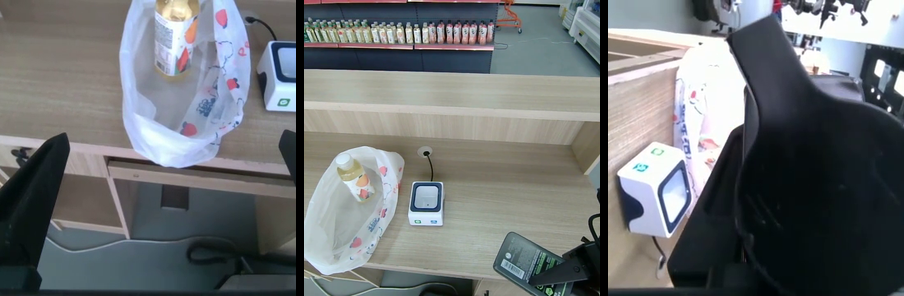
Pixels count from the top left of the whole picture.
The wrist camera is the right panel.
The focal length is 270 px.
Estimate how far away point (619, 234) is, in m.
0.39
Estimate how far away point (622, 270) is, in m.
0.42
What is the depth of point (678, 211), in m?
0.42
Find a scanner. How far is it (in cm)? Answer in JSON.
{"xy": [655, 193], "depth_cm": 36.0}
